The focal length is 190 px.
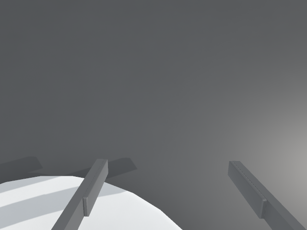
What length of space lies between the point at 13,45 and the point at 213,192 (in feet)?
0.726

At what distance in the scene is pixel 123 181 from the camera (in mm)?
155

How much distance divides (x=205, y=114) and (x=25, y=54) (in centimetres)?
17.5

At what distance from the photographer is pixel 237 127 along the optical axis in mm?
174

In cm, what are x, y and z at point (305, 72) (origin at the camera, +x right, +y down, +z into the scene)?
(15.4, -4.3, 19.4)

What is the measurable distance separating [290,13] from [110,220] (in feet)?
0.890

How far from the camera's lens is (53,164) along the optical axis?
154 mm

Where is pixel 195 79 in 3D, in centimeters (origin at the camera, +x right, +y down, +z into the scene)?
(4.0, -3.4, 18.3)

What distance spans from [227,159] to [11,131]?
0.602 ft

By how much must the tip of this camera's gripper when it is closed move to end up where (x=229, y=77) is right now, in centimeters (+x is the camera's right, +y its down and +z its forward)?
(6.5, -6.8, 6.8)

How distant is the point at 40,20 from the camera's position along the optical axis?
0.186 metres

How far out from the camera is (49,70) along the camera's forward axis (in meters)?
0.174

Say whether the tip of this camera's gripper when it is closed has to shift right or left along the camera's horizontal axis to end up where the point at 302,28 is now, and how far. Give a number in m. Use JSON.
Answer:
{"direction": "right", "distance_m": 0.152}

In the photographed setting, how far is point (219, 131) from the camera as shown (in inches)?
6.76

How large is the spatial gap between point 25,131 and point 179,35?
0.546 feet

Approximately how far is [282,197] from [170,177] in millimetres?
96

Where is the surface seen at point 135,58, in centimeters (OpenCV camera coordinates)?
(-1.7, -5.4, 18.3)

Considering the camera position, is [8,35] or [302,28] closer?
[8,35]

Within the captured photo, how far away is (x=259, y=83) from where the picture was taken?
0.187 m

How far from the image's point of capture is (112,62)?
181mm

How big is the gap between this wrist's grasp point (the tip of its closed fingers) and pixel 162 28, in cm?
14.2

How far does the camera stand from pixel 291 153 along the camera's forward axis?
172 mm

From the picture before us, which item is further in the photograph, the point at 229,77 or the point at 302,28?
the point at 302,28
